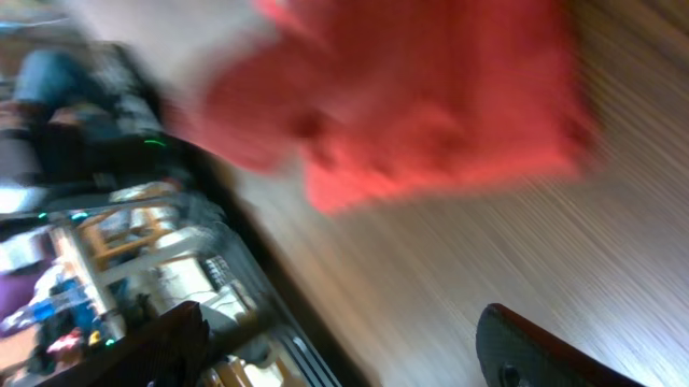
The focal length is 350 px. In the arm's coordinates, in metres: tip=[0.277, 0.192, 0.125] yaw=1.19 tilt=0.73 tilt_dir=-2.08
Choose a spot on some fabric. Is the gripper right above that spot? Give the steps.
Fabric: pixel (417, 91)
Where the gripper would land: (508, 195)
Error right in the picture ≈ -0.047 m
Error up in the picture ≈ 0.052 m
Picture right, in the arm's axes = (cos(yaw), sin(yaw)) = (cos(1.19), sin(1.19)) = (0.372, 0.928)
Picture up, in the arm's axes = (-sin(yaw), cos(yaw)) = (-0.928, 0.372)
Move = error right × picture right + error up × picture up = -0.047 × (0.372, 0.928) + 0.052 × (-0.928, 0.372) = (-0.066, -0.024) m
Target = tip + move = (0.277, 0.192) + (-0.066, -0.024) = (0.211, 0.168) m
Length of the move = √((-0.066)² + (-0.024)²) = 0.070 m
Lined up (within 0.02 m)? 0.070 ≥ 0.02, so no
